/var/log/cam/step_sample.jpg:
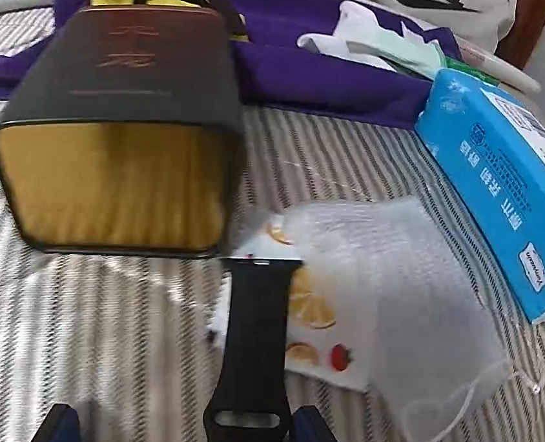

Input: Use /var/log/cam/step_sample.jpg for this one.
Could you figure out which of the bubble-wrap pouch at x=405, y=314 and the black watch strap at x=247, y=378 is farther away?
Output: bubble-wrap pouch
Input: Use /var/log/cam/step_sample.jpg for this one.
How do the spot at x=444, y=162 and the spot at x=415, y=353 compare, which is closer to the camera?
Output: spot at x=415, y=353
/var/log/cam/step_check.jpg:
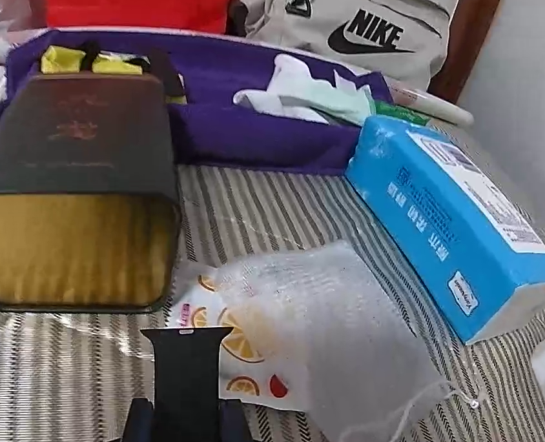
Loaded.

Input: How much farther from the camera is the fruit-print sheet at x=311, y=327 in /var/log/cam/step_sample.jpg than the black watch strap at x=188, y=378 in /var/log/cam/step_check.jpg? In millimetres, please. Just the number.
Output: 28
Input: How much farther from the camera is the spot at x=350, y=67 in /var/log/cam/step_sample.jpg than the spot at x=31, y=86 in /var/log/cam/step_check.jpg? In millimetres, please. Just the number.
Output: 66
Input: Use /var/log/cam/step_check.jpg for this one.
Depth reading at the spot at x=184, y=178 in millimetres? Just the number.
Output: 243
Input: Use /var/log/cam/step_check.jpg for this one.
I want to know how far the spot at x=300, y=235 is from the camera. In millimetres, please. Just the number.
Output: 233
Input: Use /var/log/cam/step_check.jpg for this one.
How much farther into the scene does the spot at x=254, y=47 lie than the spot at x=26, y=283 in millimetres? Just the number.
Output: 294
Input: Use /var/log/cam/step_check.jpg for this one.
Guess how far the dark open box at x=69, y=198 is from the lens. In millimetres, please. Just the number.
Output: 112
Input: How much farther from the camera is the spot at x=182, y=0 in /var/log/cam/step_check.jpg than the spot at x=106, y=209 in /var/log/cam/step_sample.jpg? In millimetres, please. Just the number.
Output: 307
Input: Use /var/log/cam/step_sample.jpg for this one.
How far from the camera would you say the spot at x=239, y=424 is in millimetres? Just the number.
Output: 108
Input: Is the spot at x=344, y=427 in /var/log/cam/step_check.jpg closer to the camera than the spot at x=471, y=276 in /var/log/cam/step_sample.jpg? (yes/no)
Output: Yes.
